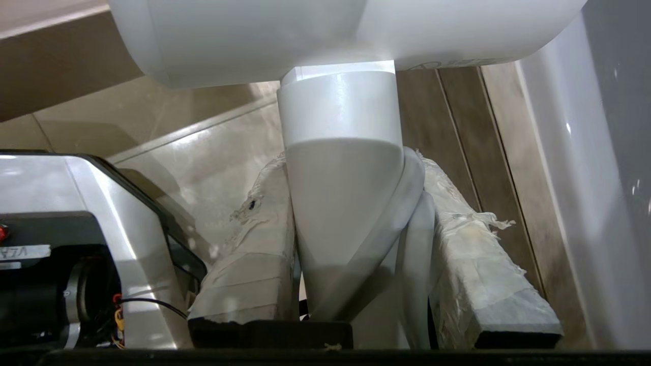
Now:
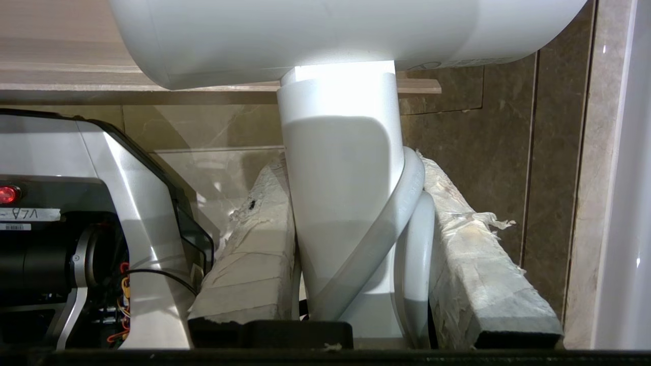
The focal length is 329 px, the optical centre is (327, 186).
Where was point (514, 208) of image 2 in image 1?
[458, 128]
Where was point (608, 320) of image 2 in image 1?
[569, 212]
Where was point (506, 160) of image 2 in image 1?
[440, 83]
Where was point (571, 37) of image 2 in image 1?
out of view
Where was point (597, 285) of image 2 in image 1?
[550, 180]
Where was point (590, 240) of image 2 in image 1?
[531, 135]
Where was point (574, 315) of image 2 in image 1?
[535, 215]
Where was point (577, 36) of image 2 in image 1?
out of view
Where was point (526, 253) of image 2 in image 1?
[479, 169]
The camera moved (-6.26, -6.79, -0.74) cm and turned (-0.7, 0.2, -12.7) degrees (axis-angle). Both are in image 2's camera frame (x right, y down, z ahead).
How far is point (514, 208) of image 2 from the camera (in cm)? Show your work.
Match in image 1: (458, 128)
Lens distortion: small
With the camera's turn undone = (458, 128) rotated by (0.7, -0.2, 12.7) degrees = (467, 154)
Parallax in y = 154 - 208 = -54 px
Pixels from centre = 154 - 186 = -32 px
Depth = (focal length * move down - pixels from centre * move ahead) / parallax = (329 * (-6.79) - (-32) * (-0.74)) / (-54) = (-2233.91 - 23.68) / (-54) = -2257.59 / (-54) = 41.8 cm
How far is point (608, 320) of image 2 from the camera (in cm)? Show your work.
Match in image 1: (569, 212)
Lens distortion: small
With the camera's turn undone = (569, 212) rotated by (0.7, -0.2, 12.7) degrees = (556, 260)
Parallax in y = 260 - 320 = -60 px
Pixels from centre = 260 - 186 = 74 px
Depth = (focal length * move down - pixels from centre * move ahead) / parallax = (329 * (-6.79) - 74 * (-0.74)) / (-60) = (-2233.91 - (-54.76)) / (-60) = -2179.15 / (-60) = 36.3 cm
